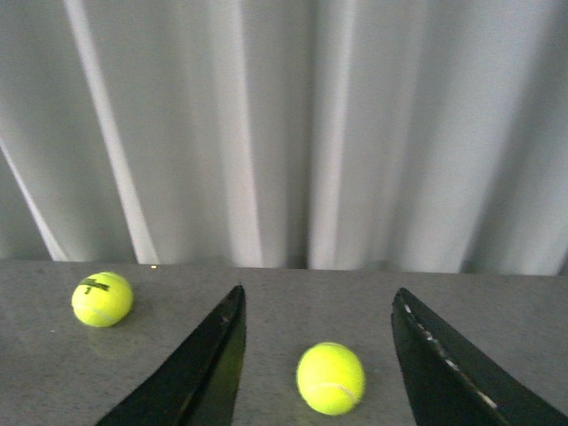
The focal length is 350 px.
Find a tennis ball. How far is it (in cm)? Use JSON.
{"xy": [101, 301], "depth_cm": 43.4}
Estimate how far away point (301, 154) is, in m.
0.496
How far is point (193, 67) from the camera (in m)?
0.427
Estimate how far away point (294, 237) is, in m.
0.566
